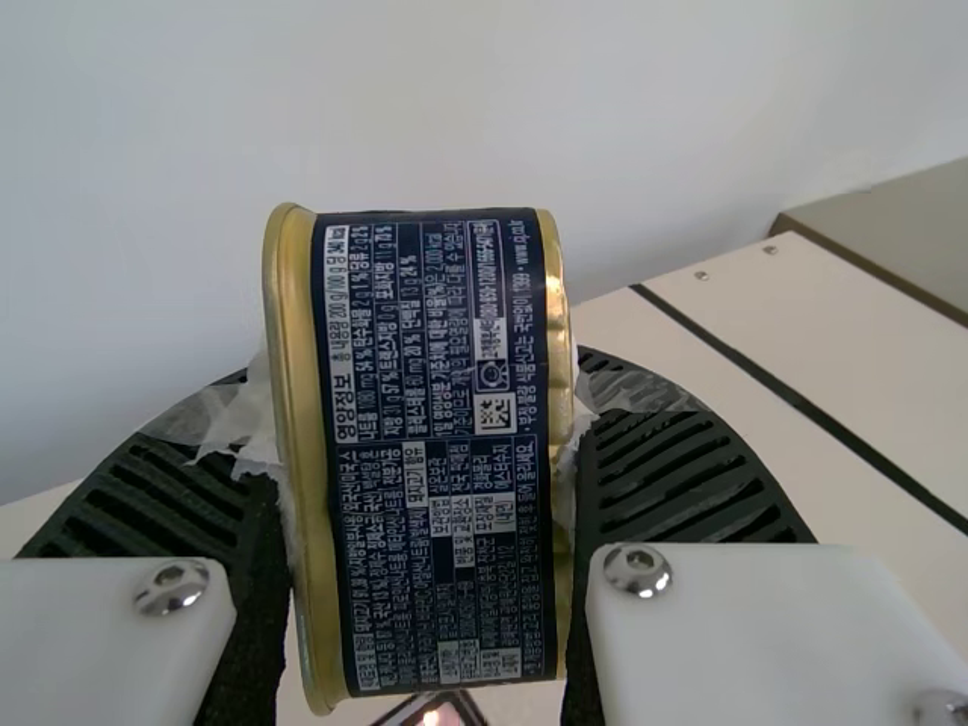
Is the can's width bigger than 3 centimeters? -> yes
